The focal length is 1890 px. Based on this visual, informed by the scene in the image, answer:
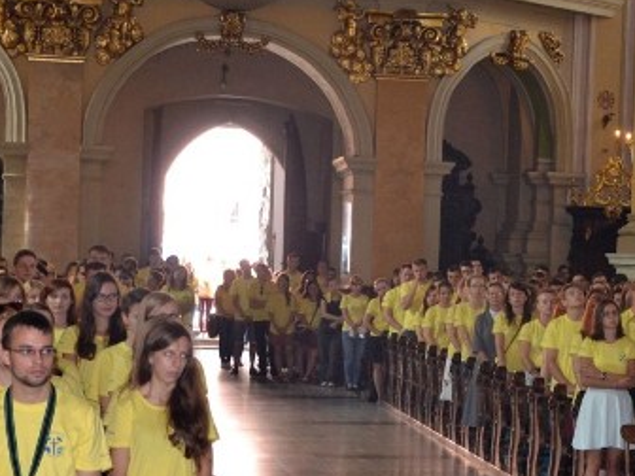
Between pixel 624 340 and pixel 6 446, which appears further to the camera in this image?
pixel 624 340

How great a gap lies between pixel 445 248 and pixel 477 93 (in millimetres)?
3083

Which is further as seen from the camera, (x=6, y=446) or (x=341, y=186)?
(x=341, y=186)

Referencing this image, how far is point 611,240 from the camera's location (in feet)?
95.0

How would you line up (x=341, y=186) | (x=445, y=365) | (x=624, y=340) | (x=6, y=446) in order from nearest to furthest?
(x=6, y=446) → (x=624, y=340) → (x=445, y=365) → (x=341, y=186)

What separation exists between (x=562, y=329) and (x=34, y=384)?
8597 mm

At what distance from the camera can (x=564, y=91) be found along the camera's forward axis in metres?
29.7

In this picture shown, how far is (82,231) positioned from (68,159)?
3.46ft

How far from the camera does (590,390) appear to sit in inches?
516

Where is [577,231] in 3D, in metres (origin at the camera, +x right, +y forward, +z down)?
(4.09, 29.58, -0.11)

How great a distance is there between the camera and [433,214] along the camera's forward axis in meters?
28.9

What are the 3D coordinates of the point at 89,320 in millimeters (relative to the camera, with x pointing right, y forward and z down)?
(-1259, 10631, 459)

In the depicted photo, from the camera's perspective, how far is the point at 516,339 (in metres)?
17.0

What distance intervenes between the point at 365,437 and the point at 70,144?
9.61 metres

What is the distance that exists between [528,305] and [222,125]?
15.2 metres

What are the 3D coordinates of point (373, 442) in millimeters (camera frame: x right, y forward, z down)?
(557, 18908, 2056)

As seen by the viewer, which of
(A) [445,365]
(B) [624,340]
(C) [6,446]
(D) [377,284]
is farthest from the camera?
(D) [377,284]

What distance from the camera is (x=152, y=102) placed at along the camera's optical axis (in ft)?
107

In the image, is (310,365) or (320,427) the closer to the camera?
(320,427)

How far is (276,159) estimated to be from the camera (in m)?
33.8

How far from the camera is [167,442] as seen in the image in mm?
7455

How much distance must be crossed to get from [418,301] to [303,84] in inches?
443

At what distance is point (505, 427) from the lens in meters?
17.0
